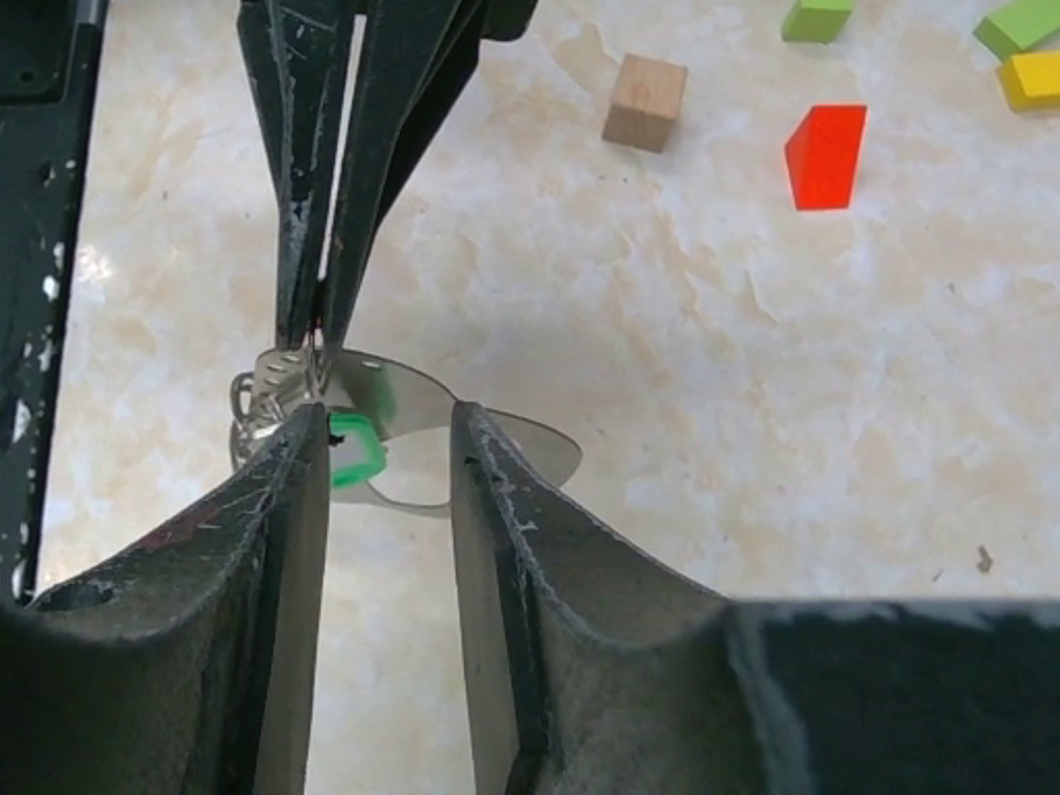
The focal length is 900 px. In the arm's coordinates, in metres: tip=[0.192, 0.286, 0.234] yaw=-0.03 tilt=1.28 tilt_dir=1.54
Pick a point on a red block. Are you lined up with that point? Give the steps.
Red block: at (831, 131)
Where the gripper would land if lowered straight down: (384, 582)
Gap right in the image ≈ 0.196 m
Gap up in the image ≈ 0.191 m
Image right, in the arm's axes = (cos(yaw), sin(yaw)) = (cos(-0.03), sin(-0.03)) = (1.000, -0.030)
Image up, in the arm's axes = (-sin(yaw), cos(yaw)) = (0.030, 1.000)
Move = gap right × image right + gap up × image up = 0.196 × (1.000, -0.030) + 0.191 × (0.030, 1.000) = (0.202, 0.185) m
New position = tip + move = (0.192, 0.286) + (0.202, 0.185) = (0.394, 0.471) m
Distance to move = √(0.202² + 0.185²) = 0.274 m
Lined up (within 0.02 m)? 0.274 ≥ 0.02, so no
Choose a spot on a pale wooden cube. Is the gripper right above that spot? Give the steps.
Pale wooden cube: at (649, 85)
Where the gripper would land if lowered straight down: (384, 582)
Gap right in the image ≈ 0.116 m
Gap up in the image ≈ 0.213 m
Image right, in the arm's axes = (cos(yaw), sin(yaw)) = (cos(-0.03), sin(-0.03)) = (1.000, -0.030)
Image up, in the arm's axes = (-sin(yaw), cos(yaw)) = (0.030, 1.000)
Move = gap right × image right + gap up × image up = 0.116 × (1.000, -0.030) + 0.213 × (0.030, 1.000) = (0.122, 0.210) m
New position = tip + move = (0.192, 0.286) + (0.122, 0.210) = (0.314, 0.496) m
Distance to move = √(0.122² + 0.210²) = 0.243 m
Lined up (within 0.02 m)? 0.243 ≥ 0.02, so no
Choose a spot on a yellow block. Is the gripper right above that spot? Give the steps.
Yellow block: at (1050, 79)
Where the gripper would land if lowered straight down: (384, 582)
Gap right in the image ≈ 0.318 m
Gap up in the image ≈ 0.232 m
Image right, in the arm's axes = (cos(yaw), sin(yaw)) = (cos(-0.03), sin(-0.03)) = (1.000, -0.030)
Image up, in the arm's axes = (-sin(yaw), cos(yaw)) = (0.030, 1.000)
Move = gap right × image right + gap up × image up = 0.318 × (1.000, -0.030) + 0.232 × (0.030, 1.000) = (0.325, 0.222) m
New position = tip + move = (0.192, 0.286) + (0.325, 0.222) = (0.517, 0.508) m
Distance to move = √(0.325² + 0.222²) = 0.394 m
Lined up (within 0.02 m)? 0.394 ≥ 0.02, so no
